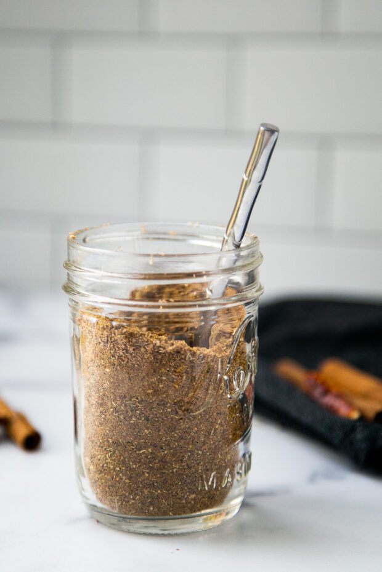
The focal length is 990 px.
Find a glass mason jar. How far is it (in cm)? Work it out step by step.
Pixel: (162, 373)
Opposite edges: (157, 223), (164, 531)
Apparent size = √((164 − 157)² + (531 − 223)²) = 308 px
Actual size ≈ 11.0 cm
Distance from the camera = focal length × actual size ÷ apparent size = 990 × 11.0 ÷ 308 = 35.4 cm
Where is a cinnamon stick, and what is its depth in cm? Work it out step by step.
Pixel: (316, 389)
Opposite edges: (277, 361), (358, 417)
Apparent size = √((358 − 277)² + (417 − 361)²) = 98 px
Actual size ≈ 4.8 cm
Distance from the camera = focal length × actual size ÷ apparent size = 990 × 4.8 ÷ 98 = 48.5 cm
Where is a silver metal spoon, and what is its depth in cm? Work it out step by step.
Pixel: (246, 198)
Opposite edges: (212, 297), (270, 124)
Apparent size = √((270 − 212)² + (297 − 124)²) = 182 px
Actual size ≈ 6.5 cm
Distance from the camera = focal length × actual size ÷ apparent size = 990 × 6.5 ÷ 182 = 35.4 cm
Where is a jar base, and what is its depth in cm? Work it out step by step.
Pixel: (167, 521)
Opposite edges: (92, 517), (233, 516)
Apparent size = √((233 − 92)² + (517 − 516)²) = 141 px
Actual size ≈ 5.1 cm
Distance from the camera = focal length × actual size ÷ apparent size = 990 × 5.1 ÷ 141 = 35.8 cm
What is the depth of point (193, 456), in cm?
35.0
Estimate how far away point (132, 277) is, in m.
0.344
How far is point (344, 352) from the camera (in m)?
0.577
